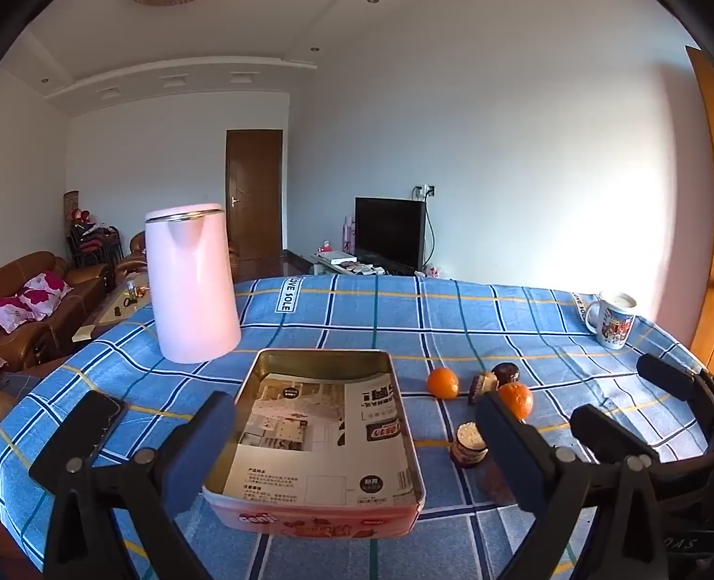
1. Work out how far the spot at pixel column 135, row 300 is from the camera's viewpoint.
Around 4.6 feet.
2. Work out how far the spot at pixel column 295, row 422 is from the camera's viewpoint.
Around 0.9 feet.
3. Work out how far the spot at pixel column 483, row 544 is from the camera's viewpoint.
Around 0.4 feet.
4. Work out how far the spot at pixel column 451, row 174 is from the camera's viewpoint.
Around 5.3 feet.
5. Work out how far the spot at pixel column 139, row 123 is from the camera's viewpoint.
Around 8.9 feet.
6. Work out how far the spot at pixel column 117, row 249 is from the camera's viewpoint.
Around 9.4 feet.
